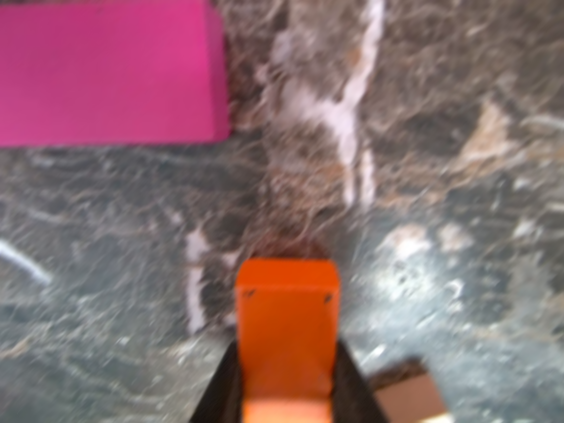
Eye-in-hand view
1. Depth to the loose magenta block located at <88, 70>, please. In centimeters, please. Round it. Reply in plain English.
I'd estimate 6 cm.
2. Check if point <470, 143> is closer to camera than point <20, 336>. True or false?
true
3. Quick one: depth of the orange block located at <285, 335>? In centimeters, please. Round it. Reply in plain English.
About 8 cm.
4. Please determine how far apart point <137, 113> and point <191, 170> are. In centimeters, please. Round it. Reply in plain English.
2 cm or so.
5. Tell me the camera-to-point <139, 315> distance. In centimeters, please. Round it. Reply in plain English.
Approximately 10 cm.
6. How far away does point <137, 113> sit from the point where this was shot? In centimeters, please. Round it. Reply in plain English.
It's 6 cm away.
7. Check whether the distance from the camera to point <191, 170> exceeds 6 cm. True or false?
true
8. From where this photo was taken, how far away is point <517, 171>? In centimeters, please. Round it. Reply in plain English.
Its depth is about 7 cm.
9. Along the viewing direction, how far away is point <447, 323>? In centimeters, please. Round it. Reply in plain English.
Depth: 9 cm.
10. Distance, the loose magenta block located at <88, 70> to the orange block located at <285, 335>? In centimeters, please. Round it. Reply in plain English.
8 cm
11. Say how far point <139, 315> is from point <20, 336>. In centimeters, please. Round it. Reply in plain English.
About 5 cm, straight-line.
